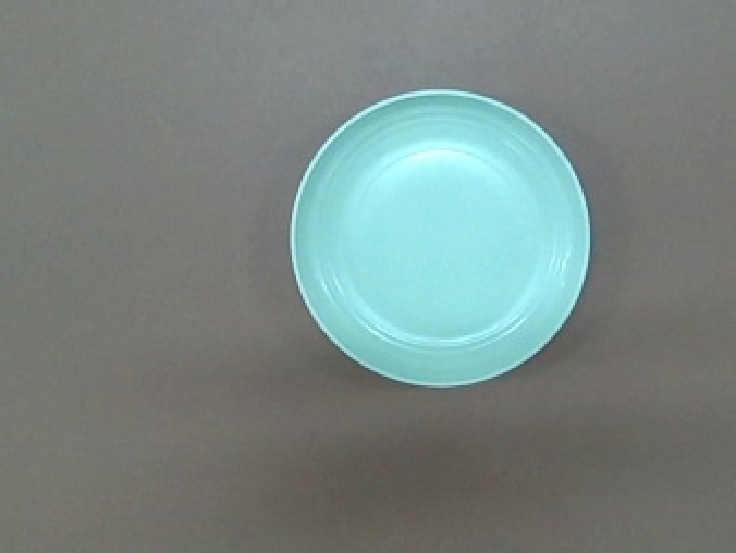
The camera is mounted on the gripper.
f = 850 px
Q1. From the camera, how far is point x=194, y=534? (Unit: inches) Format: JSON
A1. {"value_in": 24.8}

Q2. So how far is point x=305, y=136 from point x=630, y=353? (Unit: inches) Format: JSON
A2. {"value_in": 10.7}

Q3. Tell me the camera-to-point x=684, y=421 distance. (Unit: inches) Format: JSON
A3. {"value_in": 23.0}

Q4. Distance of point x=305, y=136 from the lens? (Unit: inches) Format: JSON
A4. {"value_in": 22.7}

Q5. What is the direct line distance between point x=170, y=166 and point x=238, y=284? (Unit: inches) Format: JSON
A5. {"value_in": 3.7}

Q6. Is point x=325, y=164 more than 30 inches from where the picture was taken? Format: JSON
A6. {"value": false}

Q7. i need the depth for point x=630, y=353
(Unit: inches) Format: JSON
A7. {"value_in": 22.9}

